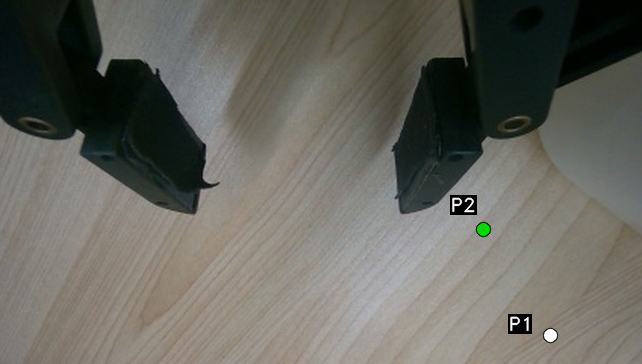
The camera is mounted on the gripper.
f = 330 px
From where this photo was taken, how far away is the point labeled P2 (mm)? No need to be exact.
123 mm
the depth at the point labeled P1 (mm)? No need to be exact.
137 mm
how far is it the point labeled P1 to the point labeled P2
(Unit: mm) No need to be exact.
61 mm
